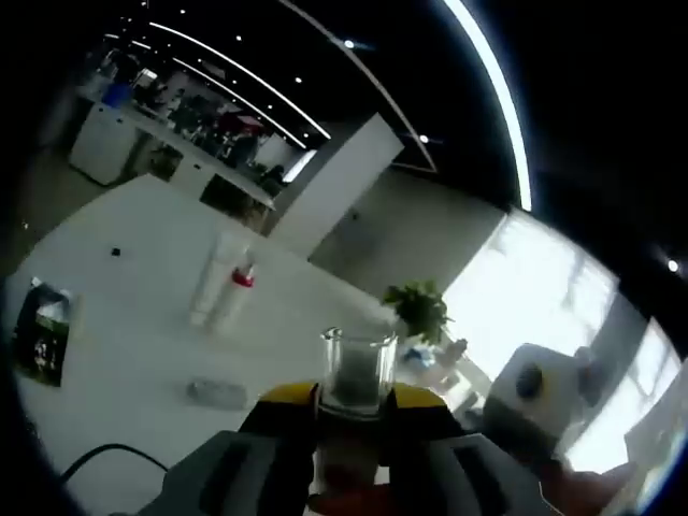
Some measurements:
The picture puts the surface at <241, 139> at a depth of 3.24 m.
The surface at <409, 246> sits 2.90 m from the camera.
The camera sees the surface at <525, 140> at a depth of 1.20 m.
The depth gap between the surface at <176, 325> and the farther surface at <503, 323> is 1.63 m.
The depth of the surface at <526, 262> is 1.96 m.
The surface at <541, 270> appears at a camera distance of 1.82 m.
